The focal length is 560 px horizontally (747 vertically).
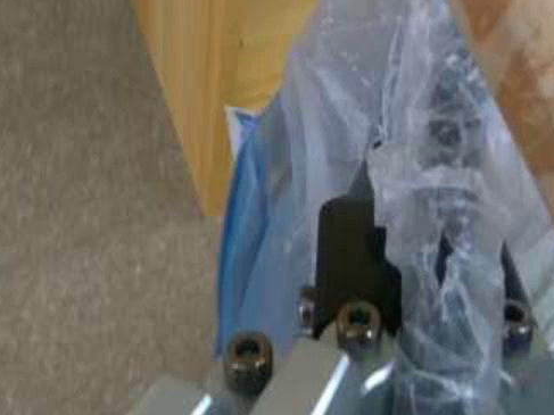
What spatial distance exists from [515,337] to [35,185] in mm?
484

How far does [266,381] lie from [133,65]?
51.5 cm

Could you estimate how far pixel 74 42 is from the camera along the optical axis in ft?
1.887

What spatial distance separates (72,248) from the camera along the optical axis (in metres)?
0.492

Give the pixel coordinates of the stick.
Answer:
(551, 64)

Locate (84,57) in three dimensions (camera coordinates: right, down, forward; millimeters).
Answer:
(-187, -111, 570)

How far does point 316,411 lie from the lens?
80 mm

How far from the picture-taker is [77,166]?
523mm

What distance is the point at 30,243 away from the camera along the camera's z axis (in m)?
0.489

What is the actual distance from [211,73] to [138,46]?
206mm

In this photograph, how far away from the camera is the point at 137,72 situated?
574 millimetres

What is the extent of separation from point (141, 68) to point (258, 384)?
1.685 feet

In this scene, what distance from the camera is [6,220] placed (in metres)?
0.494

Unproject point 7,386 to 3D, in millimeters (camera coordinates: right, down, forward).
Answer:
(-201, 101, 444)

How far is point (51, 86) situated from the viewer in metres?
0.552
